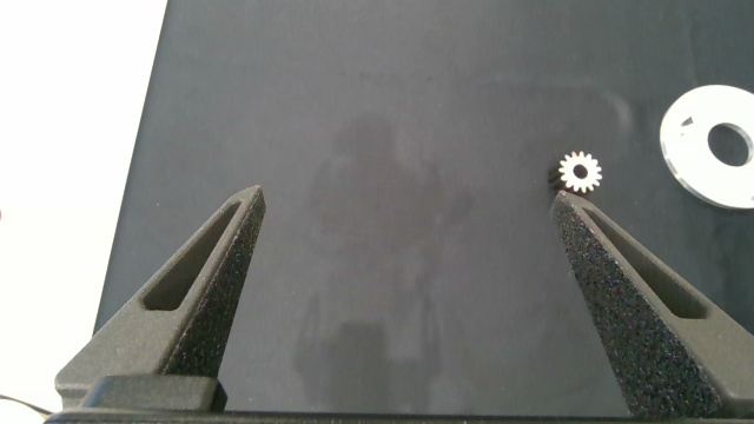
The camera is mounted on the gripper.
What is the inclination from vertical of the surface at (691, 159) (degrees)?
86°

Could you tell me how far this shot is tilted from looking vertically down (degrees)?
14°

